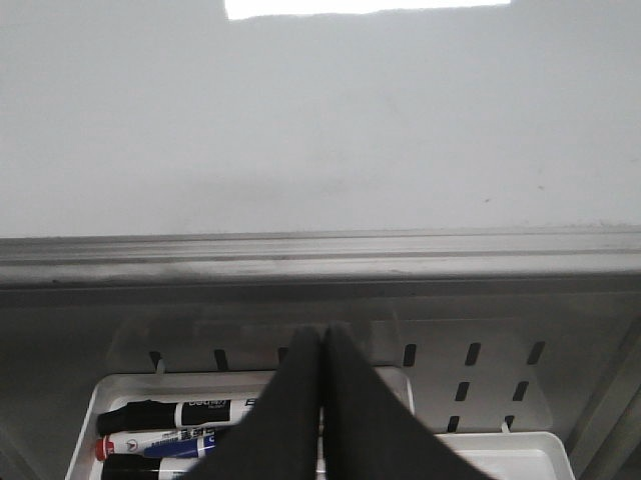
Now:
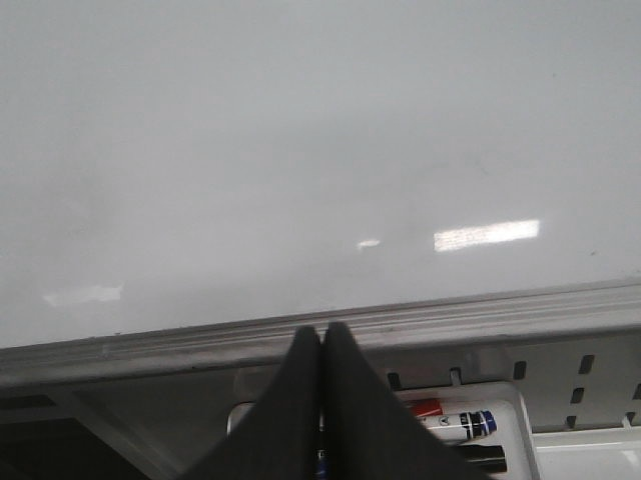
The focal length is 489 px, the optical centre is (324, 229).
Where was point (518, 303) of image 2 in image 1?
[412, 242]
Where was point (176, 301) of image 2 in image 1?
[48, 208]
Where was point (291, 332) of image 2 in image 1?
[176, 252]
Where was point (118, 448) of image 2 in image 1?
out of view
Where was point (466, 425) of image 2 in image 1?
hidden
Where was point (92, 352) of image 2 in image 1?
out of view
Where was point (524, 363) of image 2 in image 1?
[414, 346]
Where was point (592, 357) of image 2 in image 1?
[478, 346]
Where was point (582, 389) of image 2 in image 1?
[467, 384]
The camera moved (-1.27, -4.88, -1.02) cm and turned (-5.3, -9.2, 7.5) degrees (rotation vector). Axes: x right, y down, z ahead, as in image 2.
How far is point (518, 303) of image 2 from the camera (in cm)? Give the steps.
Same point in image 1: (412, 242)
Lens distortion: small
With the camera's turn undone = (412, 242) rotated by (5.3, 9.2, -7.5) degrees = (494, 179)
Parallax in y = 179 - 303 = -124 px
Pixels from centre = 179 - 229 = -50 px
Depth = (focal length * move down - pixels from centre * move ahead) / parallax = (489 * (-4.88) - (-50) * (-1.02)) / (-124) = (-2386.32 - 51) / (-124) = -2437.32 / (-124) = 19.7 cm
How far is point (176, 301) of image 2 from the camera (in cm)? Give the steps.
Same point in image 1: (48, 208)
Lens distortion: small
With the camera's turn undone = (48, 208) rotated by (5.3, 9.2, -7.5) degrees = (139, 195)
Parallax in y = 195 - 301 = -106 px
Pixels from centre = 195 - 229 = -34 px
Depth = (focal length * move down - pixels from centre * move ahead) / parallax = (489 * (-4.88) - (-34) * (-1.02)) / (-106) = (-2386.32 - 34.68) / (-106) = -2421 / (-106) = 22.8 cm
